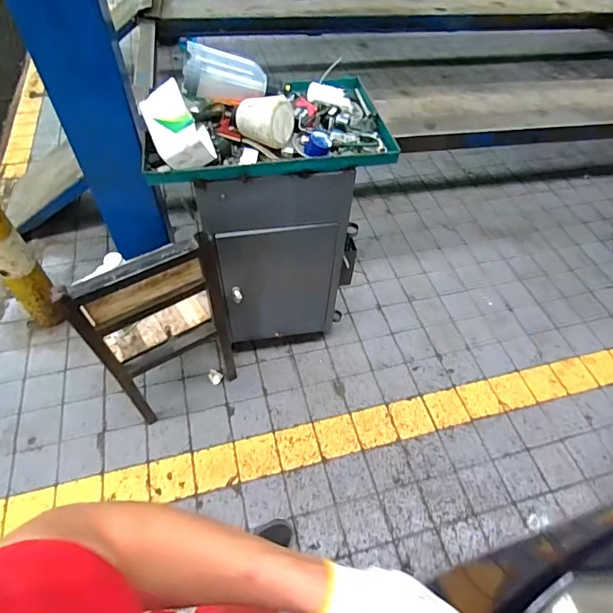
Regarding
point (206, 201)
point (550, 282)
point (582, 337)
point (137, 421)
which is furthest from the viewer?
point (550, 282)

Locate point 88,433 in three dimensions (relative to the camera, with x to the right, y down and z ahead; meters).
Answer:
(-0.852, 0.497, 1.640)

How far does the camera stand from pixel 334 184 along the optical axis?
1.212 m

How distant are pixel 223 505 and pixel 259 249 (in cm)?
90.2

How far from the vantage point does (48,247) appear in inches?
87.83

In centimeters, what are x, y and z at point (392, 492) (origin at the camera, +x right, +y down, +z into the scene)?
(31.0, 66.8, 150.8)

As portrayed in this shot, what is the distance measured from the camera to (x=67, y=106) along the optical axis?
1.224m

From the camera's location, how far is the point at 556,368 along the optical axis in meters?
1.854

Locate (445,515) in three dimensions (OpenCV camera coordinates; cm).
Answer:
(48.8, 73.1, 147.1)

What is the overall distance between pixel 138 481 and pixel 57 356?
0.709 m

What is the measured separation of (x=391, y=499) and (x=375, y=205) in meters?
1.642

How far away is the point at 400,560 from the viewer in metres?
1.378

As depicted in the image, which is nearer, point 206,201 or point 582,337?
point 206,201

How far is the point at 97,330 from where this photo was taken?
108.2cm

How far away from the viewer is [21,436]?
5.293 feet

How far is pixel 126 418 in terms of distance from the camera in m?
1.674

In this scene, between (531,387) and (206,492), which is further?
(531,387)

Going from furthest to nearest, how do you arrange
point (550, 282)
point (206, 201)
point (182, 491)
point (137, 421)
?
point (550, 282)
point (137, 421)
point (182, 491)
point (206, 201)

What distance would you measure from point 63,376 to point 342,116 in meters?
1.523

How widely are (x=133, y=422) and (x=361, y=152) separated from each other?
4.291 ft

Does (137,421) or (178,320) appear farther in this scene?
(137,421)

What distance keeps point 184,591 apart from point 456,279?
2.025m

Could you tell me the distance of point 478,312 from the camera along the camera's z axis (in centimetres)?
201.0
